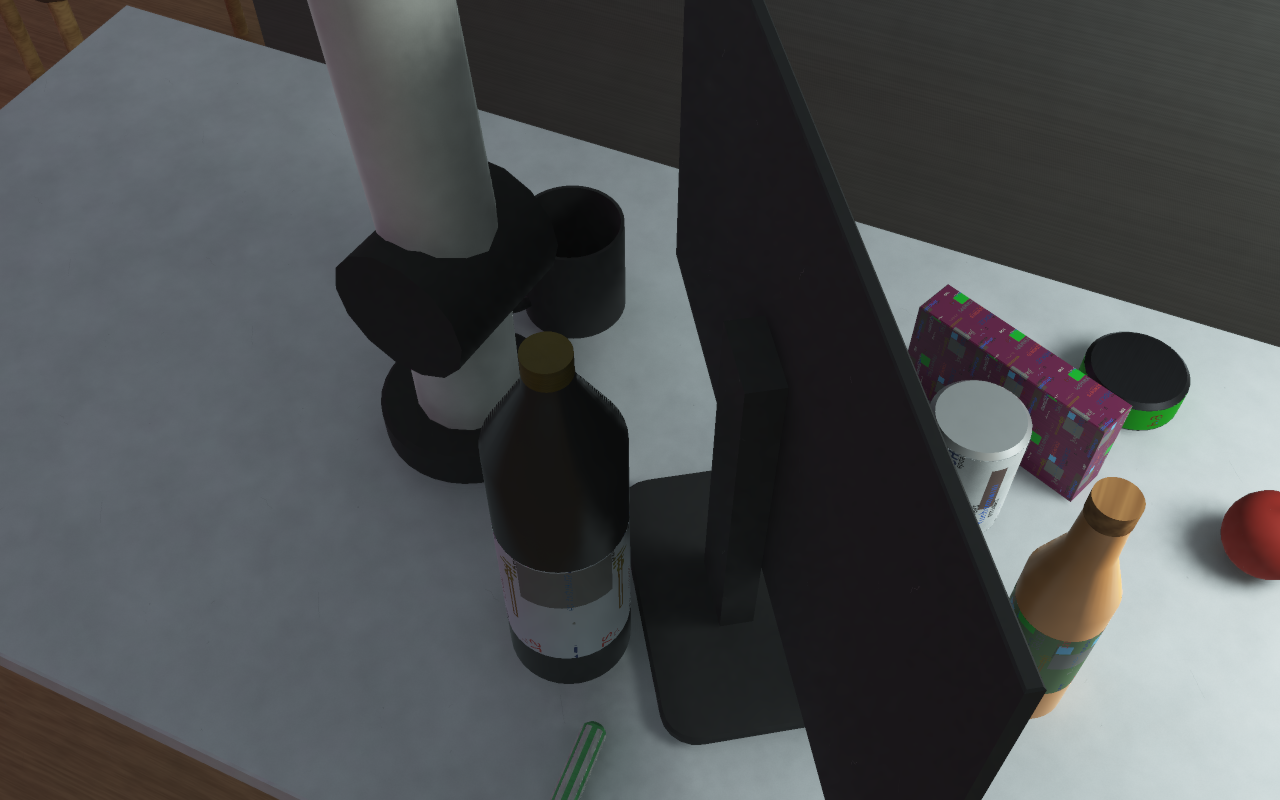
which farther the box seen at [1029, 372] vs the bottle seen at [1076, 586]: the box
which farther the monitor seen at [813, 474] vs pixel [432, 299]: pixel [432, 299]
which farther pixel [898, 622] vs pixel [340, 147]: pixel [340, 147]
